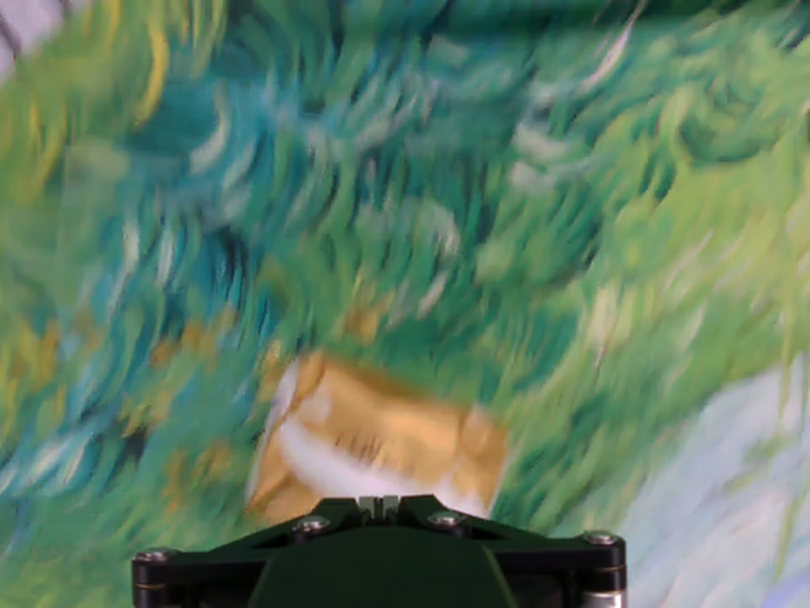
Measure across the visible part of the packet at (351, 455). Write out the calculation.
True size ~ 13.2 cm
Edge pixels: (265, 427), (492, 503)
Size in the image = sqrt((492 - 265)**2 + (503 - 427)**2) = 239 px
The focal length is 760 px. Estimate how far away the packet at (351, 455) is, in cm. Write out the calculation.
Depth = focal length * true size / size in the image = 760 * 13.2 / 239 = 42.0 cm
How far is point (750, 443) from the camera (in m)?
0.478
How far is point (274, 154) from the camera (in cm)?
46.5
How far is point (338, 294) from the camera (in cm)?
46.9
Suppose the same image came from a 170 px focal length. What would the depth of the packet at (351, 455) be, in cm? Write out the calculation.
Depth = focal length * true size / size in the image = 170 * 13.2 / 239 = 9.4 cm
